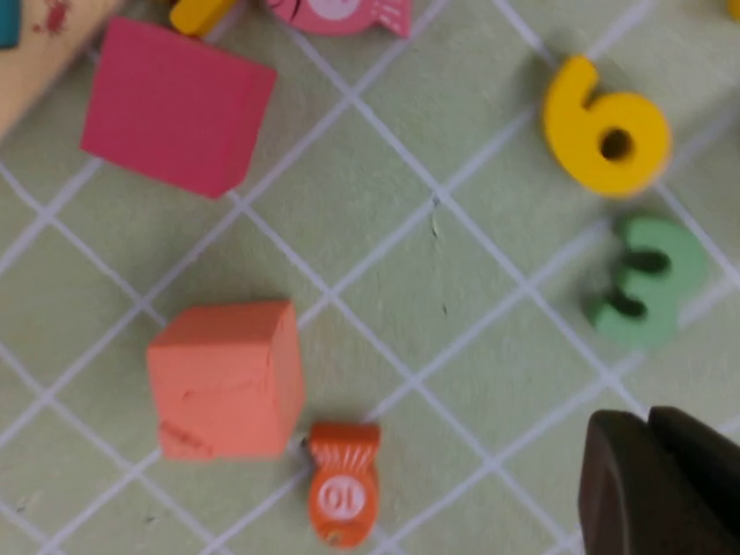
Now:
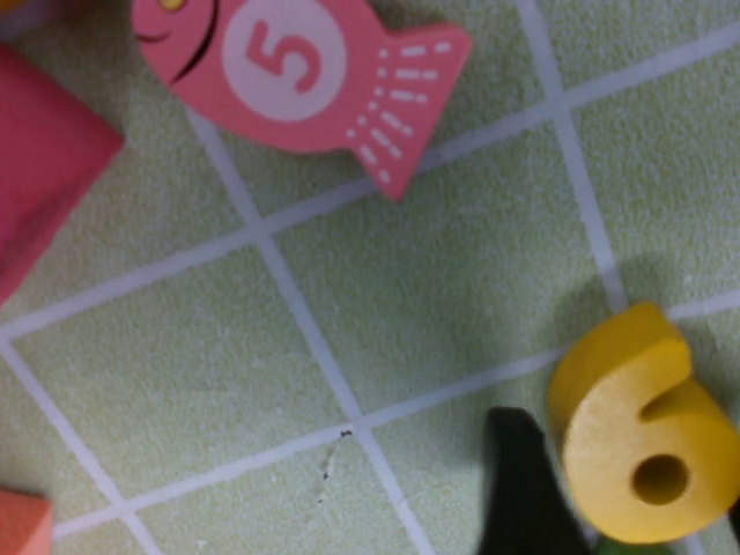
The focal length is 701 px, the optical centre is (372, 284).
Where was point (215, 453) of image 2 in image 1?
[369, 239]
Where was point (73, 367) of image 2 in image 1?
[283, 210]
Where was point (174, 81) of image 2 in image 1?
[290, 19]
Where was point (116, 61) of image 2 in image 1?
[263, 36]
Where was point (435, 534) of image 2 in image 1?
[512, 252]
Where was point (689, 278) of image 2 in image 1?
[581, 31]
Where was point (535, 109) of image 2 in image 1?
out of view
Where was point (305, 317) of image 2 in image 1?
[390, 136]
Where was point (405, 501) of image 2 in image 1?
[486, 235]
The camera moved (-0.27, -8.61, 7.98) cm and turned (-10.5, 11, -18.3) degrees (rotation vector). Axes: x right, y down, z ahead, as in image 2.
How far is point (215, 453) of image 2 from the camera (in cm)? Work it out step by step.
Match in image 1: (369, 239)
Lens distortion: small
Corrected for the turn = (369, 239) rotated by (10.5, -11, 18.3) degrees = (269, 86)
Disparity in y = 86 - 453 = -367 px
Pixels from centre = 86 - 284 = -198 px
Depth = (focal length × move down - pixels from centre × move ahead) / disparity = (701 × (-8.61) - (-198) × 7.98) / (-367) = (-6035.61 - (-1580.04)) / (-367) = -4455.57 / (-367) = 12.1 cm
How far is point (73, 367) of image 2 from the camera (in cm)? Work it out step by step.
Match in image 1: (283, 210)
Lens distortion: small
Corrected for the turn = (283, 210) rotated by (10.5, -11, 18.3) degrees = (189, 23)
Disparity in y = 23 - 367 = -344 px
Pixels from centre = 23 - 284 = -261 px
Depth = (focal length × move down - pixels from centre × move ahead) / disparity = (701 × (-8.61) - (-261) × 7.98) / (-344) = (-6035.61 - (-2082.78)) / (-344) = -3952.83 / (-344) = 11.5 cm
